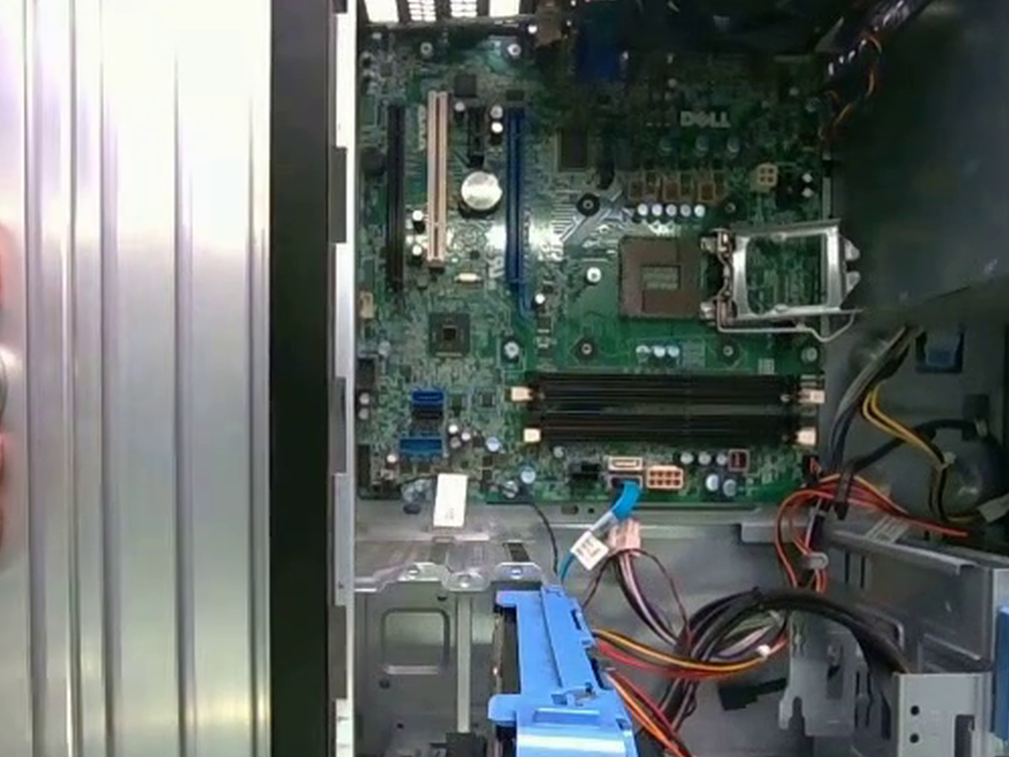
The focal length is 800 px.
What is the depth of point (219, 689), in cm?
43.5
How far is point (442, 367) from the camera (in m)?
0.417
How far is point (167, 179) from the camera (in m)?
0.425
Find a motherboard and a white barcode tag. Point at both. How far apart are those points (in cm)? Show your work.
Motherboard: at (546, 187), depth ≈ 41.6 cm
White barcode tag: at (450, 486), depth ≈ 36.3 cm
Offset in the image plane ≈ 16.1 cm
Depth offset = 41.6 - 36.3 = 5.3 cm
Total distance = √(offset in the image plane² + depth offset²) = √(16.1² + 5.3²) = 16.9 cm
